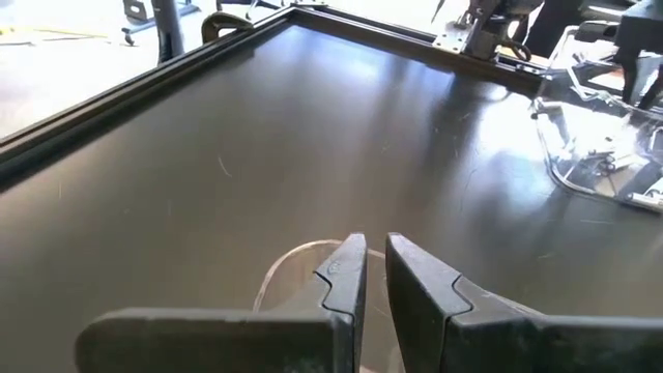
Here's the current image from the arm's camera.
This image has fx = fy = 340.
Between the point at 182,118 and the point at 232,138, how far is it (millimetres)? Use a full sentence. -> The point at 232,138 and the point at 182,118 sit about 70 millimeters from each other.
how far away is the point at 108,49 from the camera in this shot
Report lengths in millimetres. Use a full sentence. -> Looking through the camera, the point at 108,49 is about 2383 millimeters away.
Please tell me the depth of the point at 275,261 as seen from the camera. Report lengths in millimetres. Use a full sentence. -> Relative to the camera, the point at 275,261 sits at a depth of 272 millimeters.
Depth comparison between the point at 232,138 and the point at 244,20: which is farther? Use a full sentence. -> Between the point at 232,138 and the point at 244,20, the one lying at greater depth is the point at 244,20.
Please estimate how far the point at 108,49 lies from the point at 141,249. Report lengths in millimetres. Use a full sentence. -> distance from the point at 108,49 to the point at 141,249 is roughly 2786 millimeters
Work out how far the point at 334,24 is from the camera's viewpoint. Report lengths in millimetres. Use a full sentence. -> The z-distance from the camera to the point at 334,24 is 646 millimeters.
